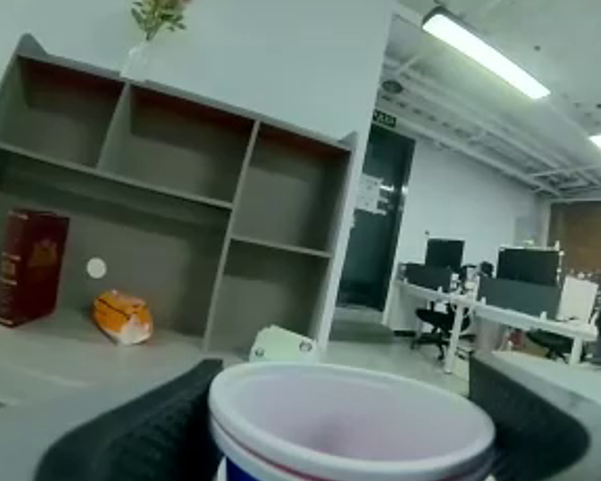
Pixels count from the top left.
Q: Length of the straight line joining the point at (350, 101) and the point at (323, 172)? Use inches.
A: 10.0
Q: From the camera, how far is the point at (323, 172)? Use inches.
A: 35.9
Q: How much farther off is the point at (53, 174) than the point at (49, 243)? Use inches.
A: 3.7
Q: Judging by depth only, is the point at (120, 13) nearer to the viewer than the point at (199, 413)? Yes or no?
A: No
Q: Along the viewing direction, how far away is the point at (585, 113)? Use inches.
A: 95.9
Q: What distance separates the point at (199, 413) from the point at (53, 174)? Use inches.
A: 34.7
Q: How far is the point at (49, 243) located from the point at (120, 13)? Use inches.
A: 25.9
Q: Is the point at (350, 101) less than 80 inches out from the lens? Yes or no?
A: Yes
